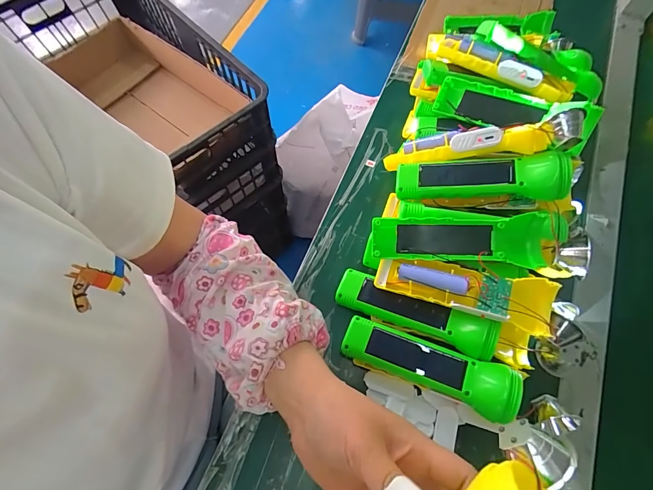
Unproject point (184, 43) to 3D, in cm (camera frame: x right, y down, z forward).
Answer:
(-30.8, -43.7, 75.5)

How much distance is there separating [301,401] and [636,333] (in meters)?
0.407

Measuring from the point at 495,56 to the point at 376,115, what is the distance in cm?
15.5

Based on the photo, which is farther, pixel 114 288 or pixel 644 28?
pixel 644 28

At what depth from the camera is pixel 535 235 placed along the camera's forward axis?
331 mm

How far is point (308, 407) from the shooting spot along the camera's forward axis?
24.3cm

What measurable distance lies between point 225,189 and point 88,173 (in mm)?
535

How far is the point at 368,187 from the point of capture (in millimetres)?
453

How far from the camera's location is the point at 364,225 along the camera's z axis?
42.7 cm

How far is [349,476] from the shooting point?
9.28 inches

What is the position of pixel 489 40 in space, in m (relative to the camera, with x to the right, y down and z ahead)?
(0.178, -0.224, 0.381)

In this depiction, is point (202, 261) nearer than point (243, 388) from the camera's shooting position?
No

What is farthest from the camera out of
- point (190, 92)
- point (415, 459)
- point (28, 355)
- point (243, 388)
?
point (190, 92)

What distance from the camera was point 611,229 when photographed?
42.0 centimetres

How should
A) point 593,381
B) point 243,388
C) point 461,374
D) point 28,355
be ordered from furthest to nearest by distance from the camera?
point 593,381 > point 461,374 > point 243,388 > point 28,355

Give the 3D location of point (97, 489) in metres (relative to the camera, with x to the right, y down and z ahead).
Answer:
(-0.144, 0.153, 0.218)

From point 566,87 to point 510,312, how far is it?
291 millimetres

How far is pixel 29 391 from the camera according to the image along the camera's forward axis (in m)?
0.183

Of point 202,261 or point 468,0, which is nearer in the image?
point 202,261

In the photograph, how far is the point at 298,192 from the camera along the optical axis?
3.447 ft

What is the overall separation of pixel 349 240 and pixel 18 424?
1.060 feet

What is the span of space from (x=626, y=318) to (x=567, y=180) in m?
0.201

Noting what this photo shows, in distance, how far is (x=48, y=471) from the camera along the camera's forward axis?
0.191 meters
